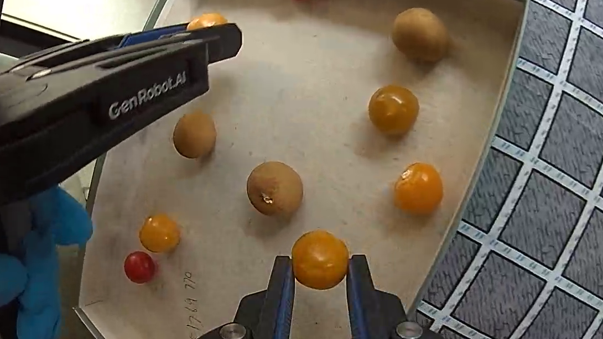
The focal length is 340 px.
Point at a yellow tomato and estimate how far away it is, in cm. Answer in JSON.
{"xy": [318, 254], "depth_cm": 11.5}
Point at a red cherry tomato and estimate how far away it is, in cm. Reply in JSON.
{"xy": [140, 267], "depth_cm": 19.9}
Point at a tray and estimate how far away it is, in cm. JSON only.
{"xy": [291, 99], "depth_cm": 18.0}
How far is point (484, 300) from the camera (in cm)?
14.2
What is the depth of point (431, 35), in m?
0.14
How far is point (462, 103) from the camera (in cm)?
14.8
